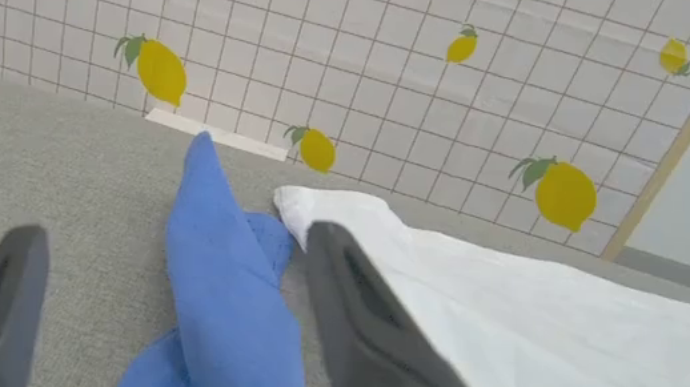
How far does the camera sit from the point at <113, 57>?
97.1cm
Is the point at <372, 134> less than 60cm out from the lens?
No
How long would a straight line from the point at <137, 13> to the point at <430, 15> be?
40.8cm
